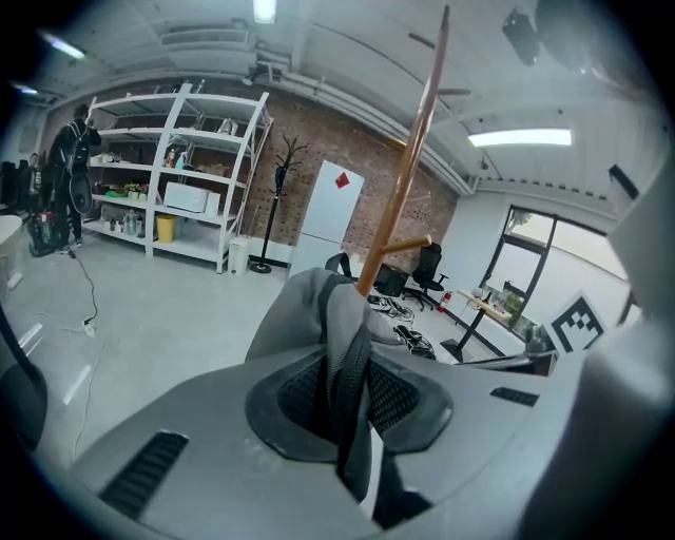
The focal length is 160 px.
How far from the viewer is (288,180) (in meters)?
1.905

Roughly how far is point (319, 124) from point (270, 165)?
0.865 metres

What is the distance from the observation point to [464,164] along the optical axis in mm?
2177

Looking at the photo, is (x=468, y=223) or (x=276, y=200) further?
(x=468, y=223)

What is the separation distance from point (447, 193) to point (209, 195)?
396.4 cm

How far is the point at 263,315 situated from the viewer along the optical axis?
48.09 inches

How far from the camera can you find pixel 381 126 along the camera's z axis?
1.740m

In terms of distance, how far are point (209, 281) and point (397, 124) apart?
2891mm

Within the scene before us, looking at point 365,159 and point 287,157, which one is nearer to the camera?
point 287,157

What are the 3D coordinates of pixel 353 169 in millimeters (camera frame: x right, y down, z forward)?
(193, -1465, 2096)

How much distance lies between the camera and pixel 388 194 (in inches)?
94.70

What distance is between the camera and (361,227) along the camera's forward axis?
2490mm

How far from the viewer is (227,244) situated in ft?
5.422

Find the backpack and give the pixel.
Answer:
[307,317]

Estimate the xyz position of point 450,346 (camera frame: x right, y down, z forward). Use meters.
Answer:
(1.409, 0.987, 1.684)

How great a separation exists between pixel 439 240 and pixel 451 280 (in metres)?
0.884

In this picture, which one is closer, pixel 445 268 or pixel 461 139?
pixel 461 139

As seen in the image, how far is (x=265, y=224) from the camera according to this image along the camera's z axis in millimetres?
2018
